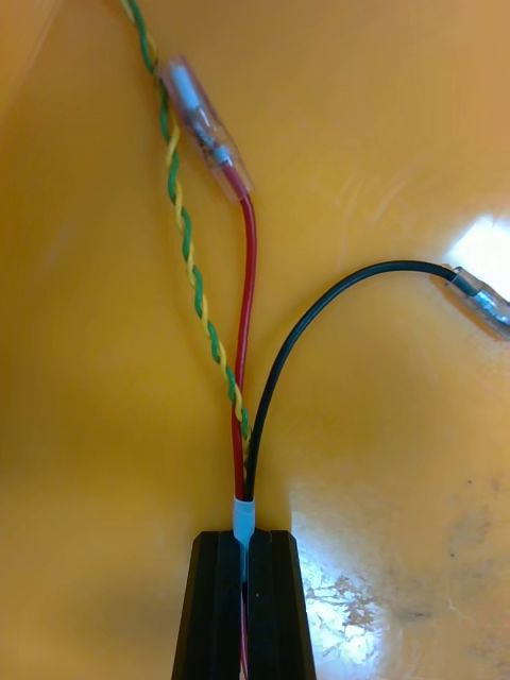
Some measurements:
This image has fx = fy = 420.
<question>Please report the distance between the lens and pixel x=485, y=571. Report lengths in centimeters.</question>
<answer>10.5 cm</answer>
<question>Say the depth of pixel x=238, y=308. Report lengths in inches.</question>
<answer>3.3 in</answer>
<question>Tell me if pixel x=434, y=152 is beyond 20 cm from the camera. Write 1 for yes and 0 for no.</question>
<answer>0</answer>
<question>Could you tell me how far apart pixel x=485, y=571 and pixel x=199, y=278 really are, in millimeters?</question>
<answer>102 mm</answer>
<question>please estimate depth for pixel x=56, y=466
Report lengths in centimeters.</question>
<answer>9.0 cm</answer>
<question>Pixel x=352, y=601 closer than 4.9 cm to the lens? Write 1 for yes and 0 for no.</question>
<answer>0</answer>
